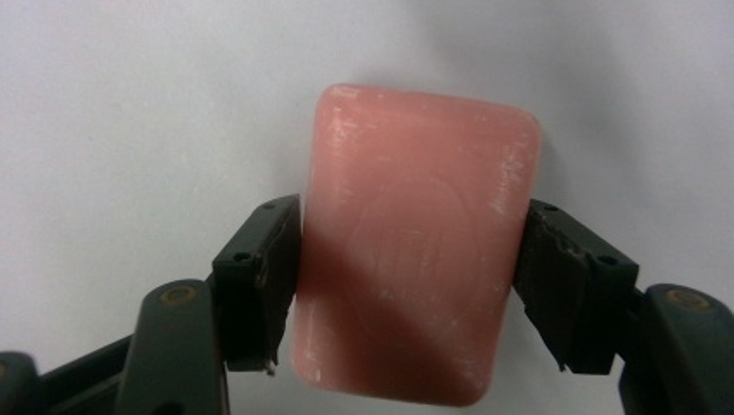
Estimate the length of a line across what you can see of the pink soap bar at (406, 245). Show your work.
Physical size ≈ 4.7 cm
Edge pixels: (303, 233), (514, 259)
Size in the image = sqrt((514 - 303)^2 + (259 - 233)^2) = 213 px
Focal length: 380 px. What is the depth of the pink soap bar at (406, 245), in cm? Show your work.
Distance = focal length * physical size / size in the image = 380 * 4.7 / 213 = 8.4 cm
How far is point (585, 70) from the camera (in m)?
0.11
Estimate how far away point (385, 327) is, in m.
0.08
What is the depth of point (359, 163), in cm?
7.8
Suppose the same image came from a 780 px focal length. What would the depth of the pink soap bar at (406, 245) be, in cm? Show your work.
Distance = focal length * physical size / size in the image = 780 * 4.7 / 213 = 17.2 cm
